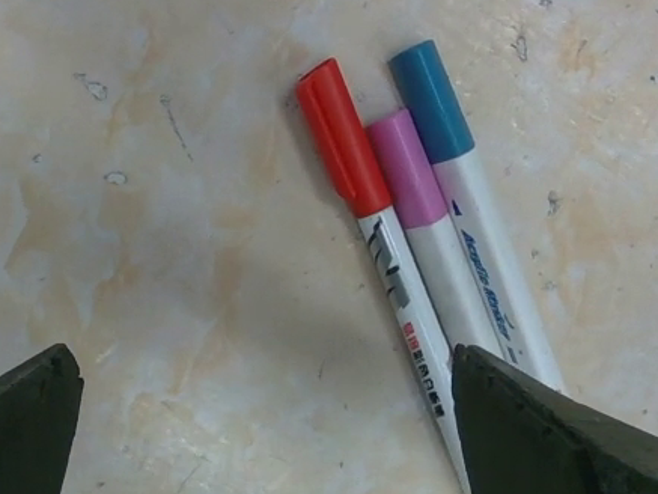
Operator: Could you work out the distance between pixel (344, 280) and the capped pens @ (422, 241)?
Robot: about 0.025 metres
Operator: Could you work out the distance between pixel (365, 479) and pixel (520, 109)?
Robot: about 0.116 metres
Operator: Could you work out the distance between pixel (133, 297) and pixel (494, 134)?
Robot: about 0.111 metres
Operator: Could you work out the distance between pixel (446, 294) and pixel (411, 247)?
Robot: about 0.016 metres
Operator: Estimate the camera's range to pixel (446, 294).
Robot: about 0.181 metres
